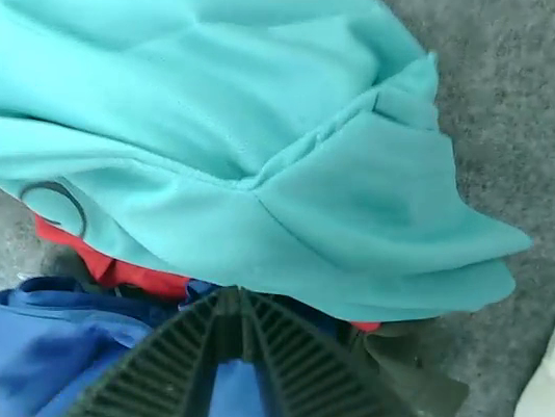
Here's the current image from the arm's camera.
**Question:** Estimate the distance from the camera to pixel <207, 200>. Don't use digits.
**Answer:** one hundred forty-two millimetres

**Question:** quick check: pixel <511, 341> or pixel <143, 26> closer to cam?
**Answer:** pixel <143, 26>

**Question:** Tell me by how much pixel <531, 379> is farther from the camera than pixel <331, 22>. Don't use digits.
**Answer:** eighty-two millimetres

